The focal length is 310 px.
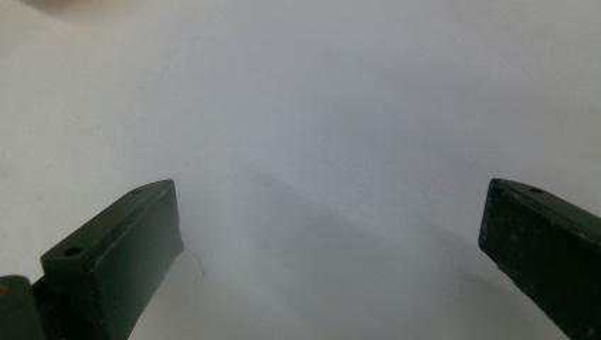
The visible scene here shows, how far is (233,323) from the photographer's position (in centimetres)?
11.6

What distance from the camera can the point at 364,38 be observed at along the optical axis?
0.16 metres

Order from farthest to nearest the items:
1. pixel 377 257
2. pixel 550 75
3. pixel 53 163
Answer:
pixel 53 163 → pixel 550 75 → pixel 377 257

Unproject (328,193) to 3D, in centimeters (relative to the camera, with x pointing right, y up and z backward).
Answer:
(1.2, -1.0, -13.1)

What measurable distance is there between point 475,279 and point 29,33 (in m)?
0.29

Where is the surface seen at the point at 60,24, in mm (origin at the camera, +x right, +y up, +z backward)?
(-162, 98, -206)

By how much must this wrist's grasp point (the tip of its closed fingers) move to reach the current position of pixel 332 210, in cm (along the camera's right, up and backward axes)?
(0.5, -1.0, -1.5)

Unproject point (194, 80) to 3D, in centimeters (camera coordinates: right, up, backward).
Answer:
(-5.7, 4.9, -16.8)

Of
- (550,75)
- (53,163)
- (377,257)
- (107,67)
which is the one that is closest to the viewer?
(377,257)

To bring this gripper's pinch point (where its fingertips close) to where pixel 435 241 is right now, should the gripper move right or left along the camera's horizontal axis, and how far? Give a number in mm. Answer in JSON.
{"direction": "right", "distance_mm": 43}

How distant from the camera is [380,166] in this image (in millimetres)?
132

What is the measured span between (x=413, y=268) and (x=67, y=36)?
0.807ft

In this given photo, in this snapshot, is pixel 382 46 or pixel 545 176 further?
pixel 382 46

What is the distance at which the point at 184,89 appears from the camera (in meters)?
0.17

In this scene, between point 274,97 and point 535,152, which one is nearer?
point 535,152

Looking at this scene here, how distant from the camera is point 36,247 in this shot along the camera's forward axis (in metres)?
0.14

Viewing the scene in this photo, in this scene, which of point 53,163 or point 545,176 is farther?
point 53,163

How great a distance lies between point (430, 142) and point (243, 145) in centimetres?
8.5

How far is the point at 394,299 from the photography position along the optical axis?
4.37 inches

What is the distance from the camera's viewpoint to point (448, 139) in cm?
13.3

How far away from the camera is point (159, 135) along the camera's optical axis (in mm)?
156

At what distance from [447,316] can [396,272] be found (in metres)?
0.02

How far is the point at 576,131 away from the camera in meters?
0.13

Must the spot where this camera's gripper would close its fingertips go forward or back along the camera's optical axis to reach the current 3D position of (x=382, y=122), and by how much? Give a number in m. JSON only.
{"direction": "forward", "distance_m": 0.028}

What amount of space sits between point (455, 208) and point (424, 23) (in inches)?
3.97

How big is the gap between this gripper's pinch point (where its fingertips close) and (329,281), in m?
0.04

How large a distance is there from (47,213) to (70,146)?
0.119 feet
